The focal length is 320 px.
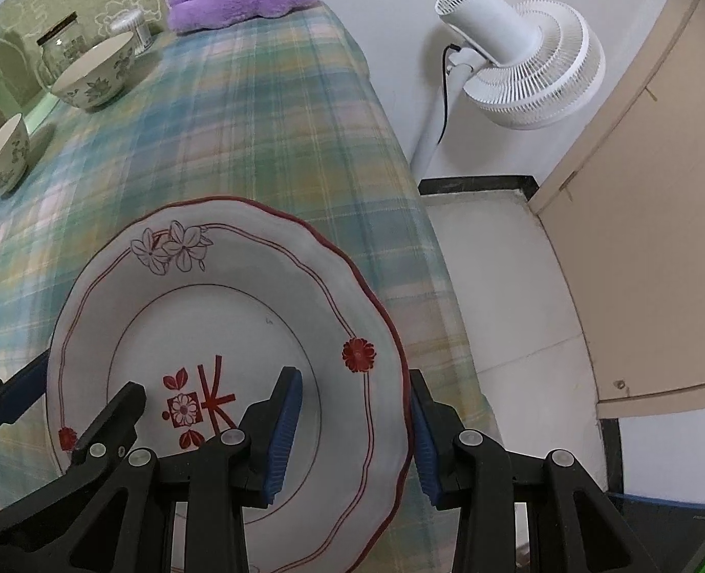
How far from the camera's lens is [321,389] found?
0.388 ft

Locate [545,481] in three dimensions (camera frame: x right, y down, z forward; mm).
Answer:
(50, 50, 59)

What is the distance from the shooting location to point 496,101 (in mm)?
409

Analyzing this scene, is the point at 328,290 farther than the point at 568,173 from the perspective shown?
No

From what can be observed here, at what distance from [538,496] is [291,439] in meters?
0.077

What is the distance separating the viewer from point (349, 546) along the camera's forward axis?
82mm

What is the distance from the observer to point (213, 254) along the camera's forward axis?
0.131m

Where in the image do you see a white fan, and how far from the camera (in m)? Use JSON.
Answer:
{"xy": [521, 65], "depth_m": 0.357}

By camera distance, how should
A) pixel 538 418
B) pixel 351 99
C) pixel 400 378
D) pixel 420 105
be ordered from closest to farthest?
pixel 400 378 < pixel 351 99 < pixel 420 105 < pixel 538 418

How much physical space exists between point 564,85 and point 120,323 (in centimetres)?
55.0

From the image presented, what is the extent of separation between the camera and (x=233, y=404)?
0.124 metres

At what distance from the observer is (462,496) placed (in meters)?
0.062

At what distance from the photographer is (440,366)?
0.577 feet

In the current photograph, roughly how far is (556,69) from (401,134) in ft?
1.704

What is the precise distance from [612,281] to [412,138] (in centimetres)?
80.1

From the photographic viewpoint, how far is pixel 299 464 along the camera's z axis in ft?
0.377

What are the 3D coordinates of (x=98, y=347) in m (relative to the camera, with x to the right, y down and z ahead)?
(-0.130, 0.030, 0.120)
